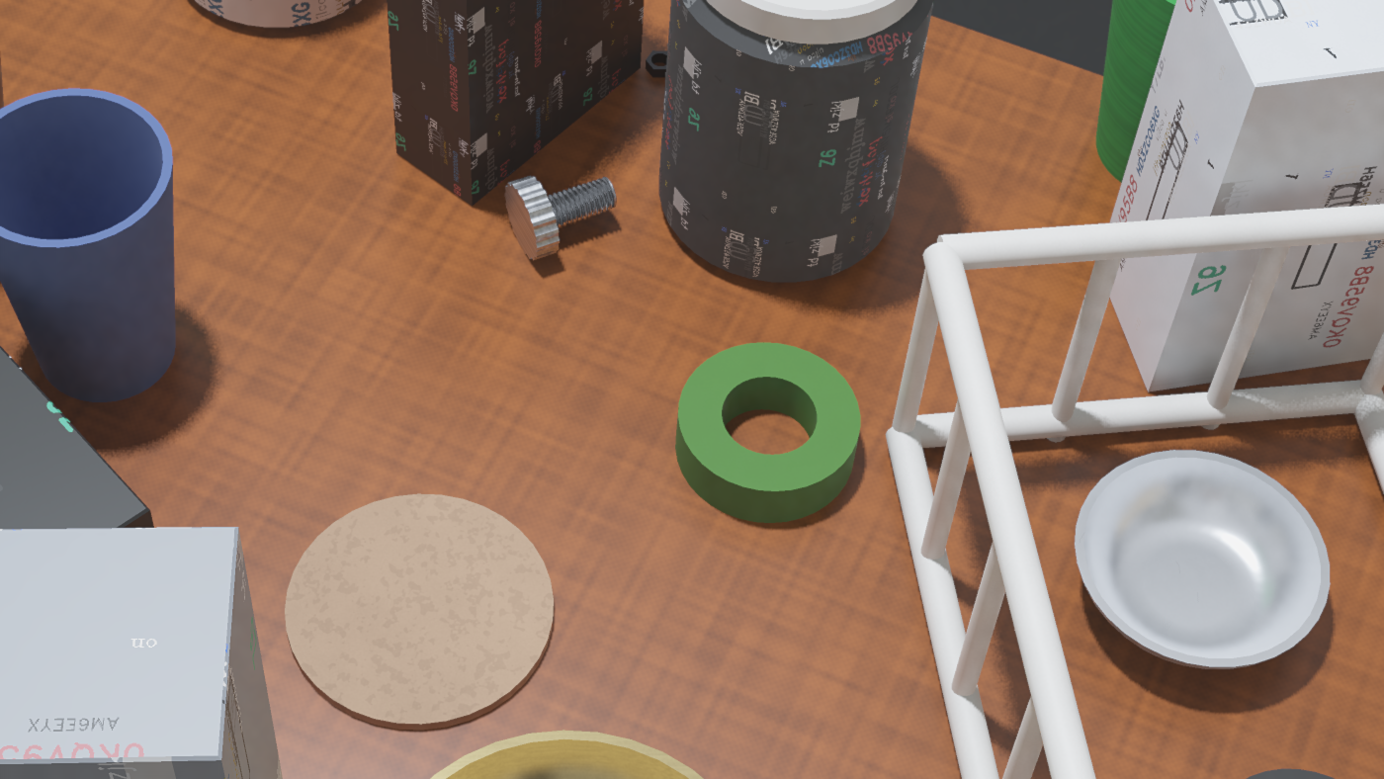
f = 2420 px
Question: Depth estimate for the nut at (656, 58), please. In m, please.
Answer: 0.924 m

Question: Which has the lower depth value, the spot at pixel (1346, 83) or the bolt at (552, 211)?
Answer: The spot at pixel (1346, 83)

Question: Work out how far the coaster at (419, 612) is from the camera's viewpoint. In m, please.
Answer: 0.772 m

